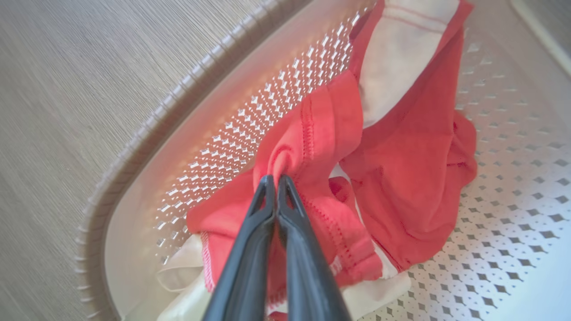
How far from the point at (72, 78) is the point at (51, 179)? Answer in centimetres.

14.7 cm

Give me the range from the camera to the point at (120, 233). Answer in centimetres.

12.9 cm

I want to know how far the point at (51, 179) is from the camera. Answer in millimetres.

299 mm

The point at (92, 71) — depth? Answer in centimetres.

29.7 cm

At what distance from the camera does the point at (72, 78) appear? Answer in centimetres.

29.9 cm

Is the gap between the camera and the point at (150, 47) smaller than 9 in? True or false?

False

